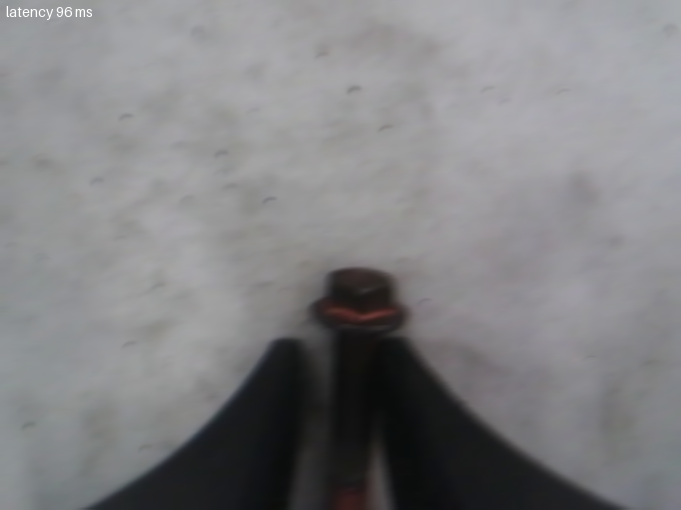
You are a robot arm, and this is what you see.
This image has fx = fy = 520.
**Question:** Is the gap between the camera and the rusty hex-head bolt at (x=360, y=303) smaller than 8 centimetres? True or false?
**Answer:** False

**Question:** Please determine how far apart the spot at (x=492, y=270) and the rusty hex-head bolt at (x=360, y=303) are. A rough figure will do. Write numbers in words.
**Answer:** Four centimetres

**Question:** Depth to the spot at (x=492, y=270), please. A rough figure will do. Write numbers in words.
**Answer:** Twelve centimetres

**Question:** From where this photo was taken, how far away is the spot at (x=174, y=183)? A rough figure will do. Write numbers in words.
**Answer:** Eleven centimetres

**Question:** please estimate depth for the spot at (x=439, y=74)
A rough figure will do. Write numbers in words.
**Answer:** Eleven centimetres

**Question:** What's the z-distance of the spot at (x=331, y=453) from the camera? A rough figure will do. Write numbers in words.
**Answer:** Eleven centimetres

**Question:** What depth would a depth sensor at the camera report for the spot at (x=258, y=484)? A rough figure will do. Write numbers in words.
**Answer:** Seven centimetres

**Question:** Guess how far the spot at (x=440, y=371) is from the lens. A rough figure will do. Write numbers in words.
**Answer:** Twelve centimetres

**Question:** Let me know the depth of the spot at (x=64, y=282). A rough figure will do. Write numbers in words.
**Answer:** Twelve centimetres

